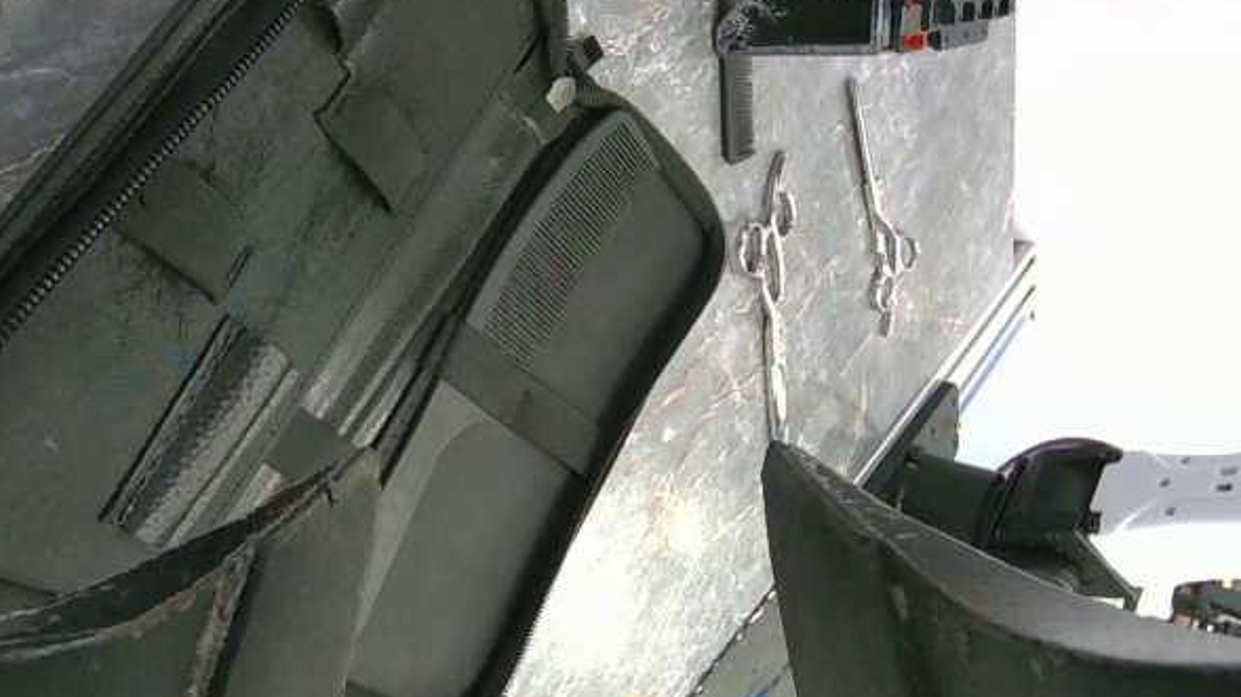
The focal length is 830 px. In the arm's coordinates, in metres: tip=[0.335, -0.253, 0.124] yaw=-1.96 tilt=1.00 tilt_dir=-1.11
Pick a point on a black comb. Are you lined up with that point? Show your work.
Black comb: at (742, 83)
Spot straight below the gripper: (300, 378)
Error right in the picture ≈ 0.224 m
Error up in the picture ≈ 0.096 m
Picture right, in the arm's axes = (cos(yaw), sin(yaw)) = (cos(-1.96), sin(-1.96)) = (-0.379, -0.925)
Picture up, in the arm's axes = (-sin(yaw), cos(yaw)) = (0.925, -0.379)
Move = error right × picture right + error up × picture up = 0.224 × (-0.379, -0.925) + 0.096 × (0.925, -0.379) = (0.004, -0.244) m
Goal = tip + move = (0.335, -0.253) + (0.004, -0.244) = (0.339, -0.497) m
Length of the move = √(0.004² + (-0.244)²) = 0.244 m
Lined up (within 0.02 m)? 0.244 ≥ 0.02, so no
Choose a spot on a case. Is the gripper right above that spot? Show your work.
Case: at (352, 217)
Spot straight below the gripper: (300, 378)
Error right in the picture ≈ 0.016 m
Error up in the picture ≈ 0.042 m
Picture right, in the arm's axes = (cos(yaw), sin(yaw)) = (cos(-1.96), sin(-1.96)) = (-0.379, -0.925)
Picture up, in the arm's axes = (-sin(yaw), cos(yaw)) = (0.925, -0.379)
Move = error right × picture right + error up × picture up = 0.016 × (-0.379, -0.925) + 0.042 × (0.925, -0.379) = (0.033, -0.031) m
Goal = tip + move = (0.335, -0.253) + (0.033, -0.031) = (0.368, -0.284) m
Length of the move = √(0.033² + (-0.031)²) = 0.045 m
Lined up (within 0.02 m)? 0.045 ≥ 0.02, so no
